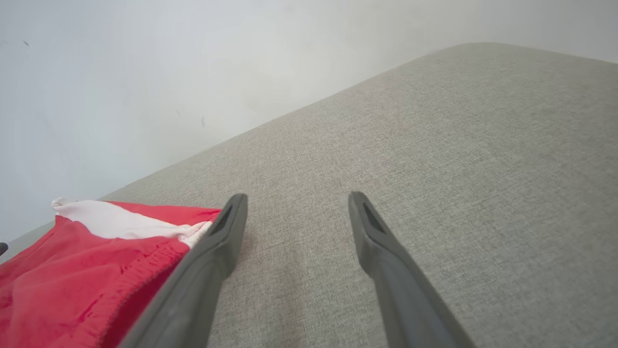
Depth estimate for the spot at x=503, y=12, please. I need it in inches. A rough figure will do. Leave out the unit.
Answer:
21
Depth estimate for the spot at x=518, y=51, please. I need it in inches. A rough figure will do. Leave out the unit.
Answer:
12
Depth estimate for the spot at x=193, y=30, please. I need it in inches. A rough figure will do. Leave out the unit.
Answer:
18
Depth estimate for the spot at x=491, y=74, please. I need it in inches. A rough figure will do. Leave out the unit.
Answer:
10
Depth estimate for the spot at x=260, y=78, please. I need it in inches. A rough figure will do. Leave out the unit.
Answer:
21
